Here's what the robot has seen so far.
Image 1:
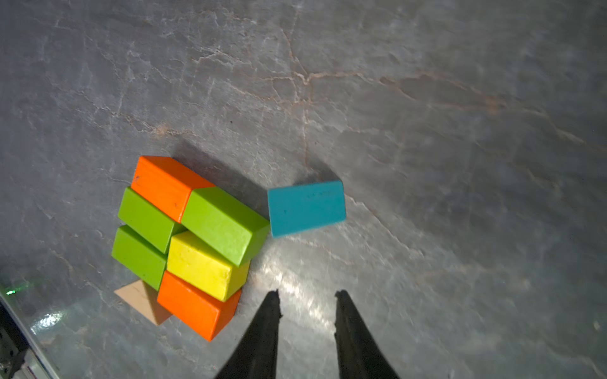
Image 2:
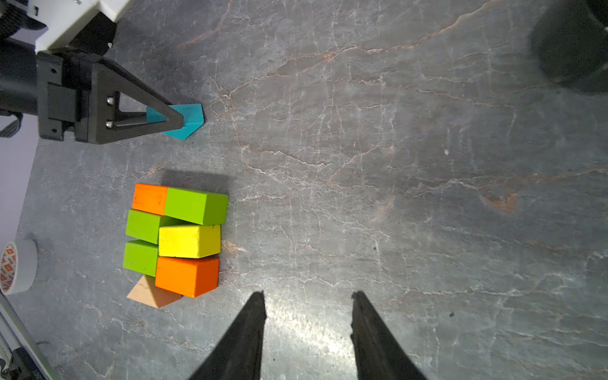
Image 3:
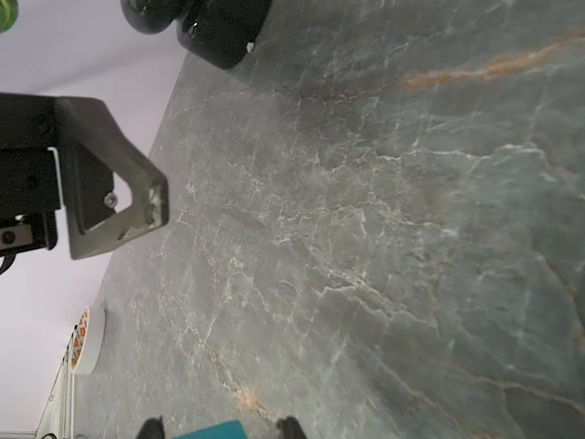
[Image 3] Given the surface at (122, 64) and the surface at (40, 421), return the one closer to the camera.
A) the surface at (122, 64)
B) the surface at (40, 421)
A
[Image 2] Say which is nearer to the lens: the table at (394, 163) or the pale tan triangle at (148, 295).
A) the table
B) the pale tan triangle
A
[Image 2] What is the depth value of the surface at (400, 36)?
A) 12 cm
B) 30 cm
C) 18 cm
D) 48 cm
C
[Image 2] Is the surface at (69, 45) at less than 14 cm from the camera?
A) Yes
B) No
B
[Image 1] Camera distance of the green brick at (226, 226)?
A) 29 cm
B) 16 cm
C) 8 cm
B
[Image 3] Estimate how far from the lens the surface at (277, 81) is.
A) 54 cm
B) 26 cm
B
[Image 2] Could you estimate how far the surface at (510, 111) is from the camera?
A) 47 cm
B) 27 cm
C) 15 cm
C
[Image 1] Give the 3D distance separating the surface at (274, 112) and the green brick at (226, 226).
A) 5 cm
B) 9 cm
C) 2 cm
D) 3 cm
B
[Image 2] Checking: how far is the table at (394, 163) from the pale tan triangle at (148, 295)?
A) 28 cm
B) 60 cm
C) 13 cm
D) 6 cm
A
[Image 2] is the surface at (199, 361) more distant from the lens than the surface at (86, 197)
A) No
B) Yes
A
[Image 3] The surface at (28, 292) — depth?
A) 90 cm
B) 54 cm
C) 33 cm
B
